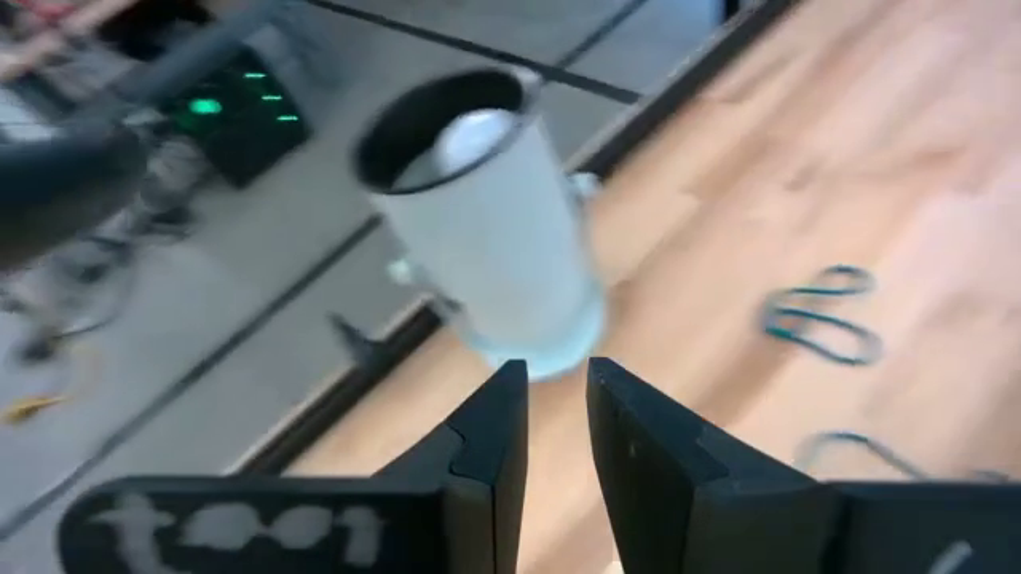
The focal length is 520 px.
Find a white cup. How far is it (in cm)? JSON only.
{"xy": [495, 239], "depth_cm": 27.4}
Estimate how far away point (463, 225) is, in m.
0.262
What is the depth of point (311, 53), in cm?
295.1
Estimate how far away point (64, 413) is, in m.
1.981
